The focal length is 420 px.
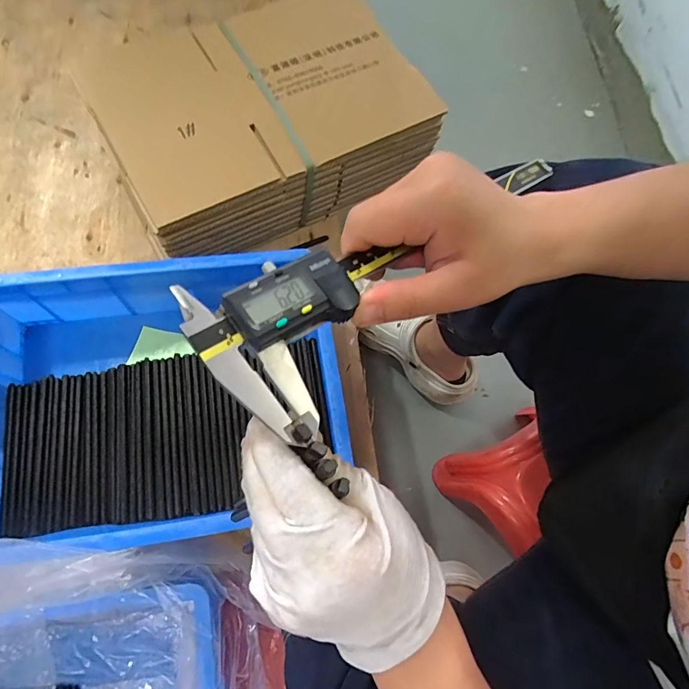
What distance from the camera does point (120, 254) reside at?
1.983 ft

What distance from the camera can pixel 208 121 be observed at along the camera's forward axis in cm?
57.6

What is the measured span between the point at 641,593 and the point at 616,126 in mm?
1095

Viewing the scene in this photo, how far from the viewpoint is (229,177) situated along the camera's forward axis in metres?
0.636

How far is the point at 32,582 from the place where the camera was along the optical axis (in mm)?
367

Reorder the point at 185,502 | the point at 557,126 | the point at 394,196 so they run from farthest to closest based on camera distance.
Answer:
the point at 557,126 → the point at 185,502 → the point at 394,196

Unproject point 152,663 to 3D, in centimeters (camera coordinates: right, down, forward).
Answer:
(-22.8, 37.8, 46.3)

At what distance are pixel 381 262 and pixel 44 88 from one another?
795mm

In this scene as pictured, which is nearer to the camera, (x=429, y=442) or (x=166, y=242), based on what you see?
(x=166, y=242)

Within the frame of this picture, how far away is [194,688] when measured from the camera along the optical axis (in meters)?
0.374

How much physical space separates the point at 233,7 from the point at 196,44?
332 mm

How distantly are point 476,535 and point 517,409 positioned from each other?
0.219 metres

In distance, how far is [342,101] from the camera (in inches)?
24.09

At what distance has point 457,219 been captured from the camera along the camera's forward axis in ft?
0.632

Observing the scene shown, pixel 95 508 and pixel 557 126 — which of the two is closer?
pixel 95 508

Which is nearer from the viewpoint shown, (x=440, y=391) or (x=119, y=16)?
(x=440, y=391)

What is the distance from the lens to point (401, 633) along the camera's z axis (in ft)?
0.592

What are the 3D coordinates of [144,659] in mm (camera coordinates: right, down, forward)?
(-237, 374, 464)

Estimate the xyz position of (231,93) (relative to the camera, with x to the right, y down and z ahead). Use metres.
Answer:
(-0.153, -0.334, 0.570)

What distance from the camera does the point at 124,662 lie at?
0.462 m

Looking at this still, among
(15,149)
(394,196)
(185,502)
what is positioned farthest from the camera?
(15,149)

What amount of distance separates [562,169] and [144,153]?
1.787 ft

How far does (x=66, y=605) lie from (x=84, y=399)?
8.74 inches
